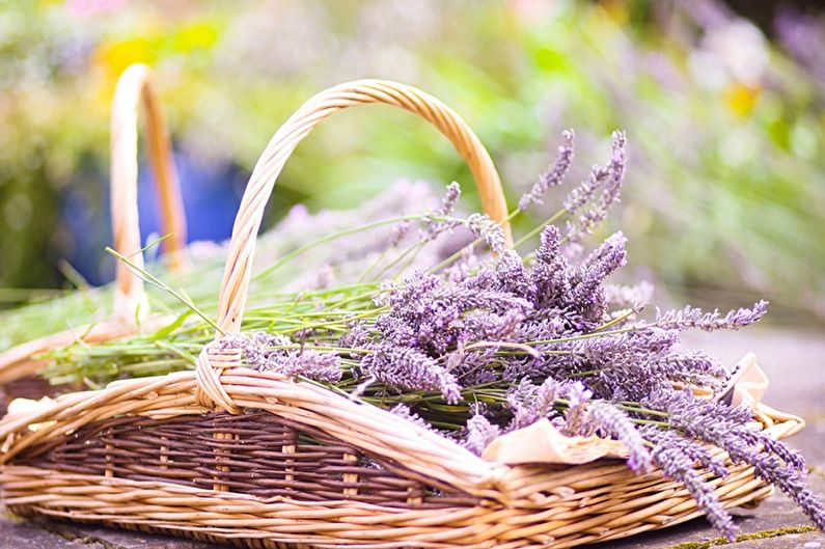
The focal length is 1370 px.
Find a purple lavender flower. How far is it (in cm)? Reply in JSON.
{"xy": [285, 357], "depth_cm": 72.5}
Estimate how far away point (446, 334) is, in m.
0.714
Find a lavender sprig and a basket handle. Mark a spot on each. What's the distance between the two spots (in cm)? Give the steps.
Lavender sprig: pixel (711, 318), depth ≈ 70.0 cm
Basket handle: pixel (299, 132), depth ≈ 74.9 cm
Difference in the image plane ≈ 23.7 cm
Depth difference = 74.9 − 70.0 = 4.9 cm
Total distance = √(difference in the image plane² + depth difference²) = √(23.7² + 4.9²) = 24.2 cm
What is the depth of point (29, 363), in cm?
92.0
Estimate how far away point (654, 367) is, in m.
0.703
